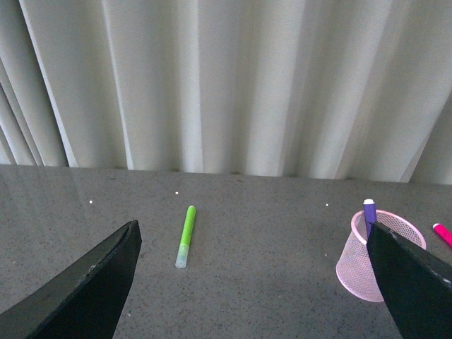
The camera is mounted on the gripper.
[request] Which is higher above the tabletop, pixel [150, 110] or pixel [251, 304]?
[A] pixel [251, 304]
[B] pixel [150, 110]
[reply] B
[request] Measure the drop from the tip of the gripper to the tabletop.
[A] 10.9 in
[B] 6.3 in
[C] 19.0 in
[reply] A
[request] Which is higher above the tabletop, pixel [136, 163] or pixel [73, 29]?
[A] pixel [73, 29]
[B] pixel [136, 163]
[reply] A
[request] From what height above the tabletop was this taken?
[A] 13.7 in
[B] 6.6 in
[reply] A
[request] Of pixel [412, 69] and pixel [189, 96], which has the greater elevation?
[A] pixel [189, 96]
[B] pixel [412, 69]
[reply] B
